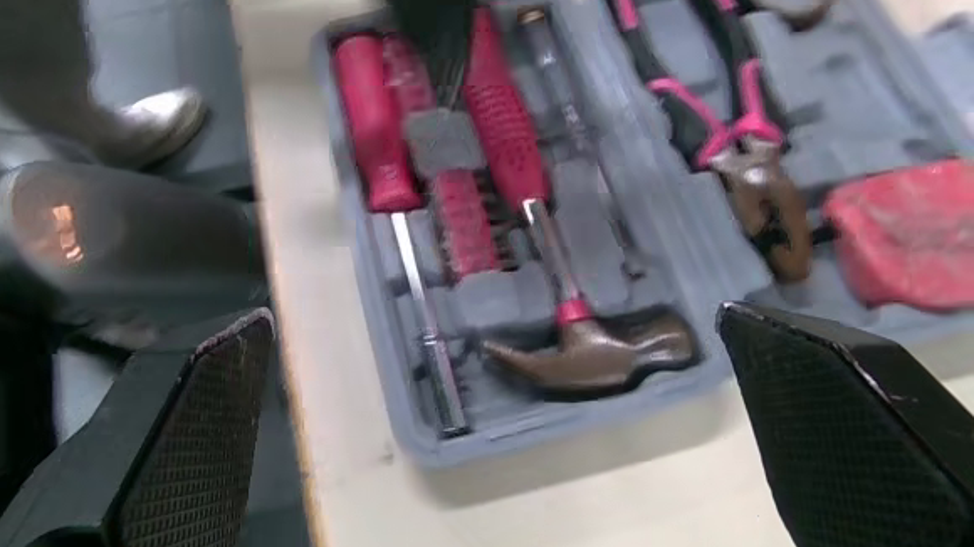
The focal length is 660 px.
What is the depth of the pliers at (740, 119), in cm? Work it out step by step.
Real size ≈ 4.7 cm
Opposite edges: (675, 147), (776, 104)
Size in pixels = √((776 − 675)² + (147 − 104)²) = 110 px
Depth = focal length × real size ÷ size in pixels = 660 × 4.7 ÷ 110 = 28.2 cm
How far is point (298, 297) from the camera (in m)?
0.266
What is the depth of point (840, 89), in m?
0.277
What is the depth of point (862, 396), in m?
0.069
